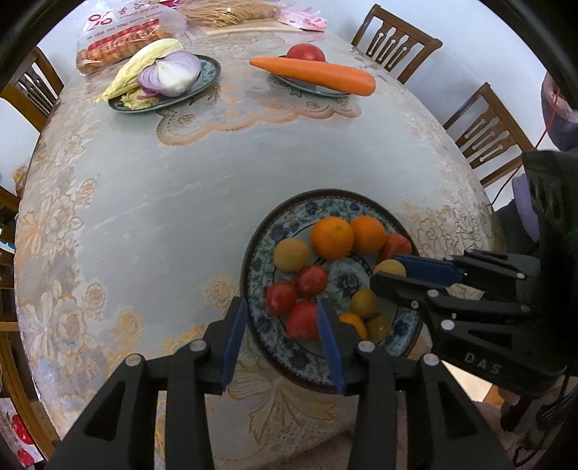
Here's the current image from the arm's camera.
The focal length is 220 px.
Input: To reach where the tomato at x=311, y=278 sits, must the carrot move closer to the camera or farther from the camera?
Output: Closer.
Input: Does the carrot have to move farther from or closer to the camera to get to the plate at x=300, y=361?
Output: Closer.
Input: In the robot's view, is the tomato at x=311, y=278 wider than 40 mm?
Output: No.
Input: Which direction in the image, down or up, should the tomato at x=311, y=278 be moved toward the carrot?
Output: Up.
